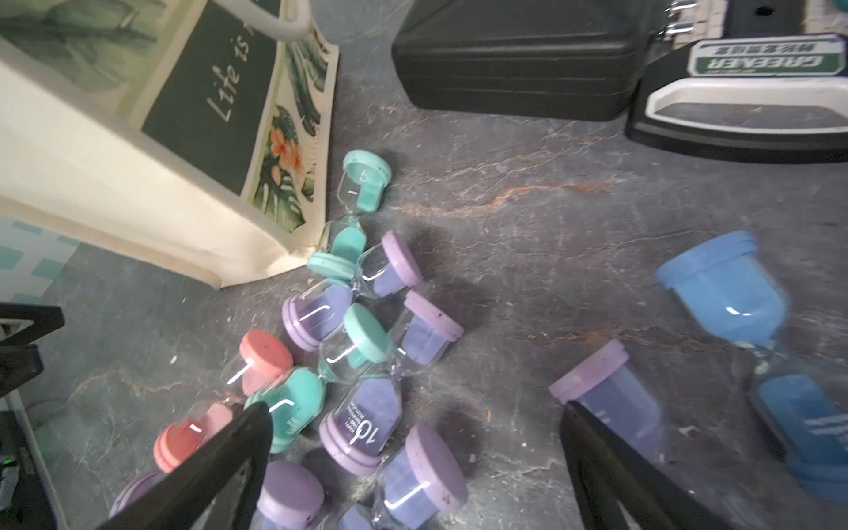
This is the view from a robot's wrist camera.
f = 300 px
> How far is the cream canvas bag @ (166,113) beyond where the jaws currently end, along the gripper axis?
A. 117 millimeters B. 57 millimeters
A
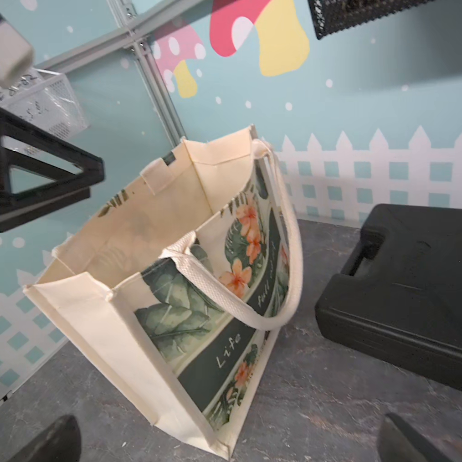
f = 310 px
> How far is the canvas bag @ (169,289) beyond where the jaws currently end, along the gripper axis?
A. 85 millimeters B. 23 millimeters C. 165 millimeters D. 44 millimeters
C
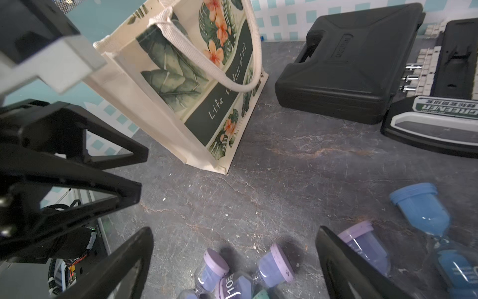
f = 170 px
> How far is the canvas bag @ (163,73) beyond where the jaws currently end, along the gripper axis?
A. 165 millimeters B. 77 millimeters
A
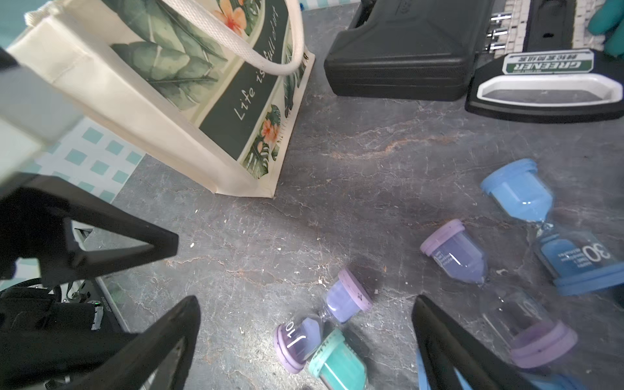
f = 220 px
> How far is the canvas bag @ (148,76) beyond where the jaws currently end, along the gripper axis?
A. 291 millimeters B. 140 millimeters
B
